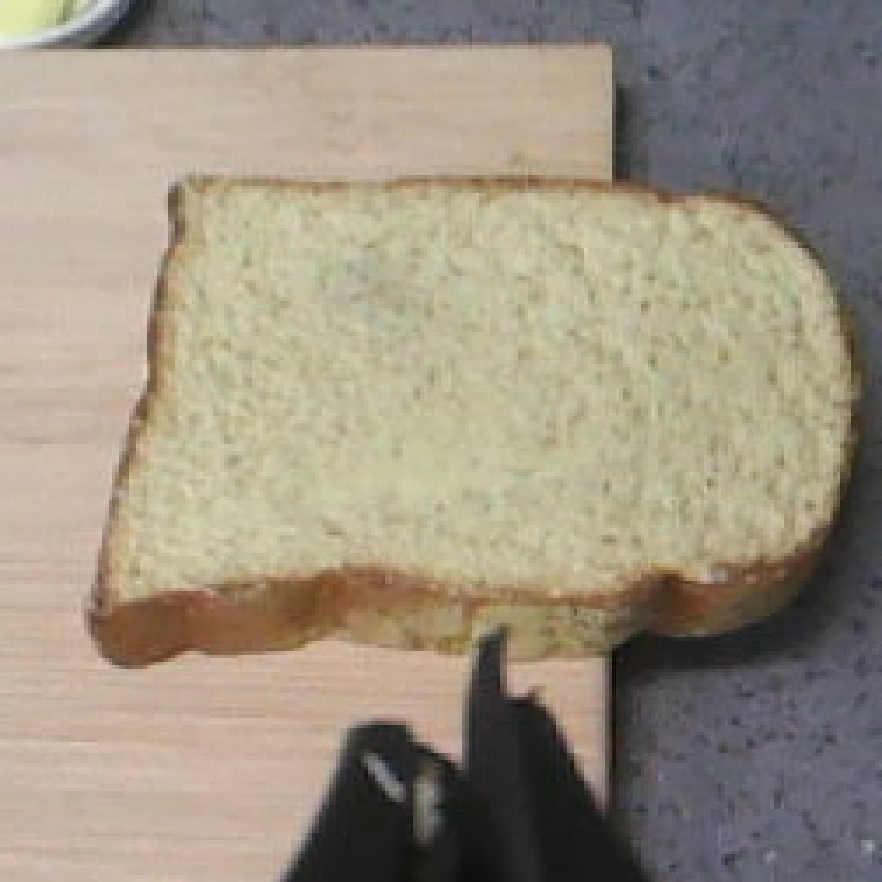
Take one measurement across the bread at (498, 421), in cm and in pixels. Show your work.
Physical span ≈ 13.9 cm
Edge pixels: (134, 421), (855, 421)
Apparent span = 855 − 134 = 721 px
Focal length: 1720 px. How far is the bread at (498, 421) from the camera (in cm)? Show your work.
Distance from the camera = focal length × physical span ÷ apparent span = 1720 × 13.9 ÷ 721 = 33.2 cm
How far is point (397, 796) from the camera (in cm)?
9.9
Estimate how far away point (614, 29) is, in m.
0.46
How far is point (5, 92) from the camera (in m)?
0.43
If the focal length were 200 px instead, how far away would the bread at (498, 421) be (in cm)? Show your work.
Distance from the camera = focal length × physical span ÷ apparent span = 200 × 13.9 ÷ 721 = 3.9 cm
